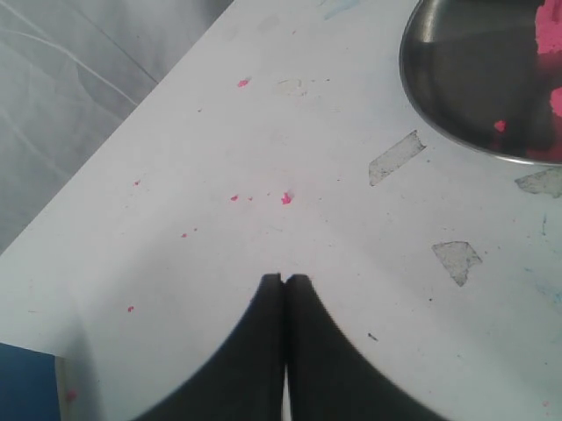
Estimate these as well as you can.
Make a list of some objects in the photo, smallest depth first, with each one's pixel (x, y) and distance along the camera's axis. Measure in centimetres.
1. pink dough piece: [556, 100], 28.7 cm
2. pink dough piece: [500, 125], 29.8 cm
3. pink dough piece: [549, 16], 32.2 cm
4. metal bowl: [471, 69], 33.5 cm

